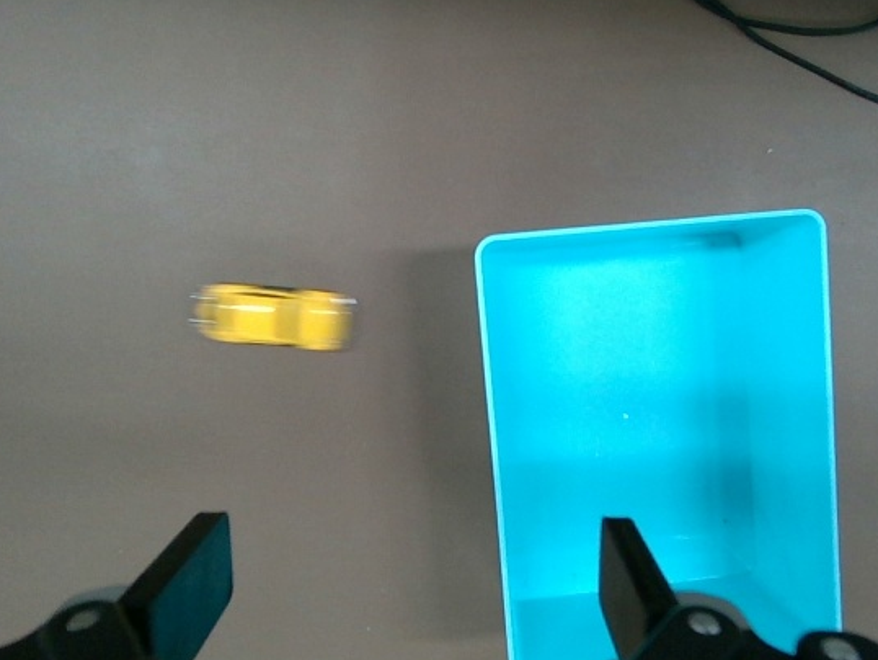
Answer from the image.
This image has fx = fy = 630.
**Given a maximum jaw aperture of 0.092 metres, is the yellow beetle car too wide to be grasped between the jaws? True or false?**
False.

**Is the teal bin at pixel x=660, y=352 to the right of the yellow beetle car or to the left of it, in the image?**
Right.

